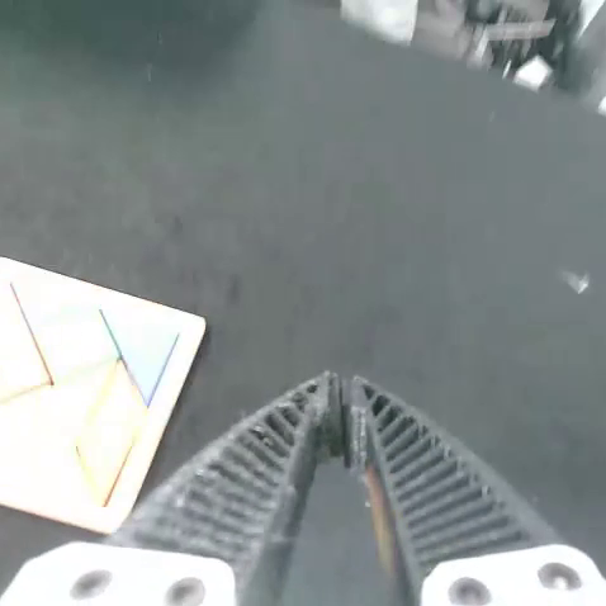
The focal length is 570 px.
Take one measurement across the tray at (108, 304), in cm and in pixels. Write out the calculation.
True size ≈ 12.3 cm
Edges: (31, 512), (99, 285)
Size in the image = √((99 - 31)² + (512 - 285)²) = 237 px
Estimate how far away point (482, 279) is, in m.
0.386
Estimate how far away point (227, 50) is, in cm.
42.4
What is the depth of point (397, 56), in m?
0.453
